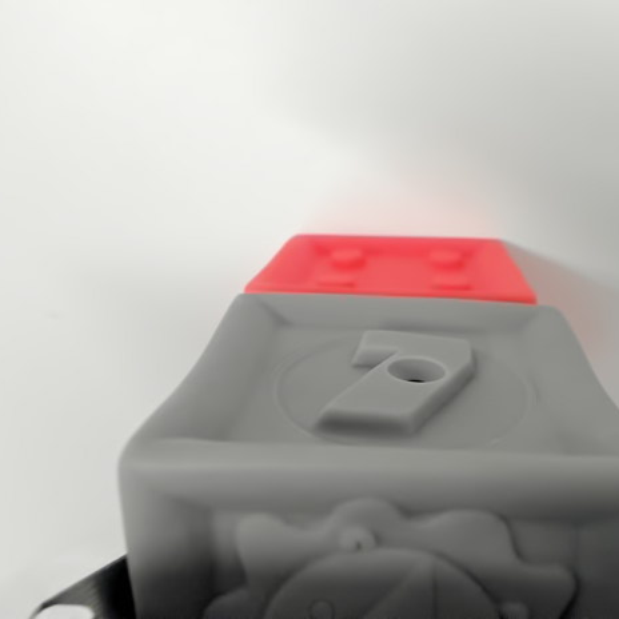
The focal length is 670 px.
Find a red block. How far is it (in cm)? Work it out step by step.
Pixel: (339, 264)
Endpoints: (269, 262), (519, 271)
Size in pixels = √((519 - 269)² + (271 - 262)²) = 250 px
Actual size ≈ 5.4 cm
Depth = focal length × actual size / size in pixels = 670 × 5.4 / 250 = 14.5 cm
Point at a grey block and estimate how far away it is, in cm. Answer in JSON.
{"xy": [363, 458], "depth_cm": 6.9}
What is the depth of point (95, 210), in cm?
17.0
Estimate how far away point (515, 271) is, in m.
0.15
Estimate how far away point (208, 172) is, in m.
0.17
